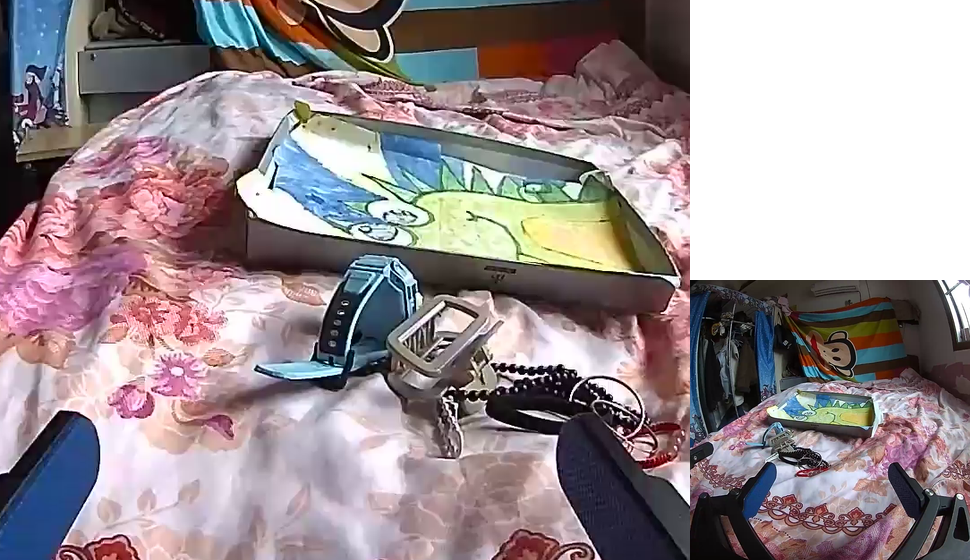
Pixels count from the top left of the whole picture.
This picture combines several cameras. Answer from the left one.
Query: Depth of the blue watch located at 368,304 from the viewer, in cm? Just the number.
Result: 30.6
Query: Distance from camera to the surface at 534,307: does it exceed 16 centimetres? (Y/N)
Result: Y
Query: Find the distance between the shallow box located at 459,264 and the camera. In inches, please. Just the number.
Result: 15.0
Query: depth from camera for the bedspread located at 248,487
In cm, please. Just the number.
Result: 22.2
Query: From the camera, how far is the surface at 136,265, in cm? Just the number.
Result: 35.1
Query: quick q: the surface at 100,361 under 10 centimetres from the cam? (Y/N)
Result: N
